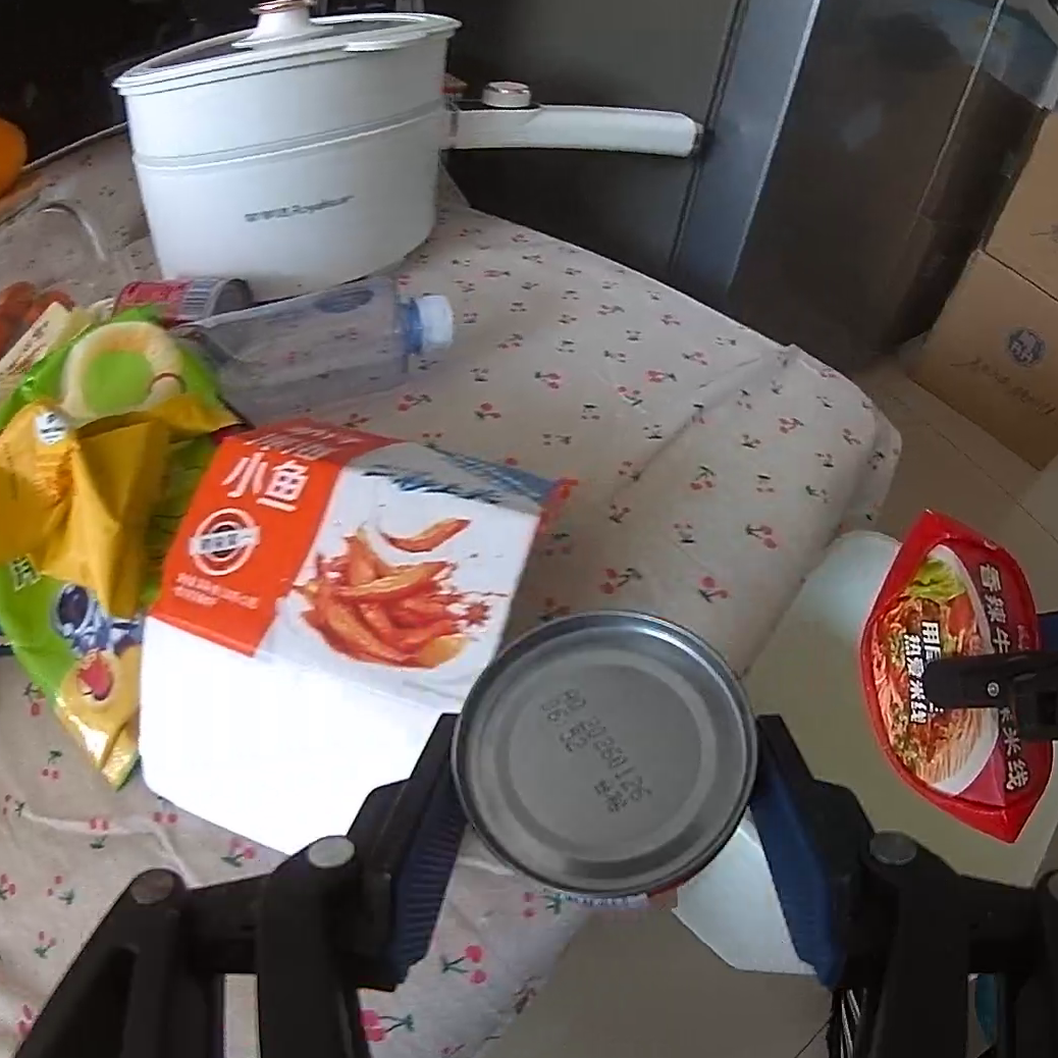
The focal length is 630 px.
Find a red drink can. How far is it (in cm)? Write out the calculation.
Pixel: (604, 752)
Edges: (455, 754), (756, 754)
Span in the image = 756 − 455 = 301 px
Actual span ≈ 5.0 cm
Depth = focal length × actual span ÷ span in the image = 630 × 5.0 ÷ 301 = 10.5 cm
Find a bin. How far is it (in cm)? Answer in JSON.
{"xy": [844, 568], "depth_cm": 37.6}
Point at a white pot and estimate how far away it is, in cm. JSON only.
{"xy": [289, 175], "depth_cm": 26.3}
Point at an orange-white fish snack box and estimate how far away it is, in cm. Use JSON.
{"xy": [328, 626], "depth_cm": 17.6}
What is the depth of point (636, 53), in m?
0.429
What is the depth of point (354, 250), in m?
0.331
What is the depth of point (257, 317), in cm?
24.6
